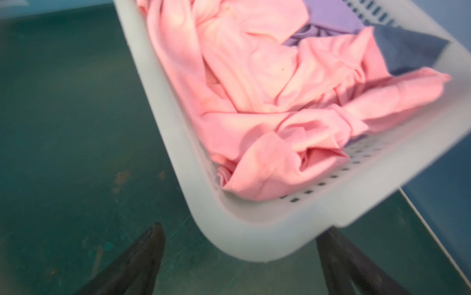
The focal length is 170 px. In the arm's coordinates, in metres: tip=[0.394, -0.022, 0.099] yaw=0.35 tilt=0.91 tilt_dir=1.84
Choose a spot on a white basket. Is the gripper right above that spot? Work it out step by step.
White basket: pixel (259, 231)
Where the gripper would land: (233, 233)
Gap right in the image ≈ 0.011 m
Gap up in the image ≈ 0.001 m
Image right, in the arm's axes = (cos(yaw), sin(yaw)) = (cos(0.35), sin(0.35)) = (0.939, 0.343)
Image up, in the arm's axes = (-sin(yaw), cos(yaw)) = (-0.343, 0.939)
Move = gap right × image right + gap up × image up = 0.011 × (0.939, 0.343) + 0.001 × (-0.343, 0.939) = (0.010, 0.005) m
New position = tip + move = (0.394, -0.022) + (0.010, 0.005) = (0.404, -0.017) m
Length of the move = √(0.010² + 0.005²) = 0.011 m
Lined up (within 0.02 m)? 0.011 < 0.02, so yes
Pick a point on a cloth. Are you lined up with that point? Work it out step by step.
Cloth: pixel (277, 103)
Where the gripper would land: (233, 233)
Gap right in the image ≈ 0.043 m
Gap up in the image ≈ 0.100 m
Image right, in the arm's axes = (cos(yaw), sin(yaw)) = (cos(0.35), sin(0.35)) = (0.939, 0.343)
Image up, in the arm's axes = (-sin(yaw), cos(yaw)) = (-0.343, 0.939)
Move = gap right × image right + gap up × image up = 0.043 × (0.939, 0.343) + 0.100 × (-0.343, 0.939) = (0.006, 0.109) m
New position = tip + move = (0.394, -0.022) + (0.006, 0.109) = (0.400, 0.087) m
Length of the move = √(0.006² + 0.109²) = 0.109 m
Lined up (within 0.02 m)? 0.109 ≥ 0.02, so no
